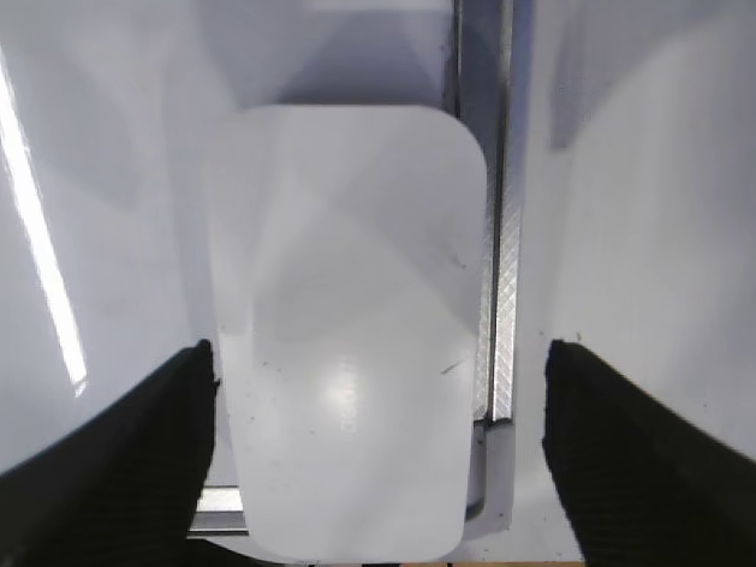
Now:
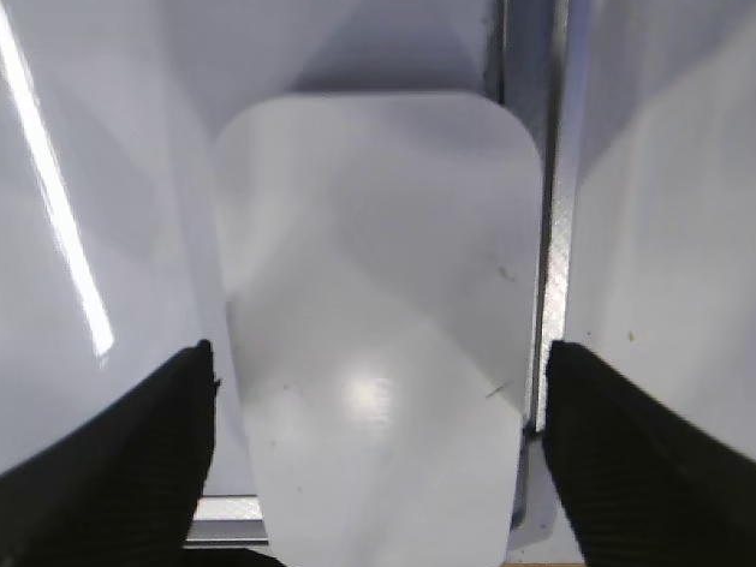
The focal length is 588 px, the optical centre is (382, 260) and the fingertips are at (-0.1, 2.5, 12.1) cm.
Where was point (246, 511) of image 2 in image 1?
[225, 502]
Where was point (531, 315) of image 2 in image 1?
[480, 304]
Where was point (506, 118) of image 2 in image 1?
[461, 131]
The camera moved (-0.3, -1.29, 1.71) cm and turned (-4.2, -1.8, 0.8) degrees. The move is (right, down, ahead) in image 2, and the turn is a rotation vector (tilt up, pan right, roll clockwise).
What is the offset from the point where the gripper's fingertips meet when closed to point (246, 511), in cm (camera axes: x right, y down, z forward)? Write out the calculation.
In image 1: (225, 502)
Lens distortion: small
Corrected for the turn = (225, 502) rotated by (4.2, 1.8, -0.8) degrees = (252, 453)
Shift in y = 453 − 511 = -58 px
Pixels from centre = 453 − 260 = 193 px
Depth = (focal length × move down − pixels from centre × move ahead) ÷ shift = (588 × (-1.29) − 193 × 1.71) ÷ (-58) = (-758.52 − 330.03) ÷ (-58) = -1088.55 ÷ (-58) = 18.8 cm
Right of the camera = (x − centre x) × depth ÷ focal length = (246 − 382) × 18.8 ÷ 588 = -4.3 cm
Down from the camera = (y − centre y) × depth ÷ focal length = (511 − 260) × 18.8 ÷ 588 = 8.0 cm
Offset = (right, down, depth) − fingertips = (-4.3, 8.0, 18.8) − (-0.1, 2.5, 12.1) = (-4.2, 5.5, 6.7) cm
Between the fingers? no
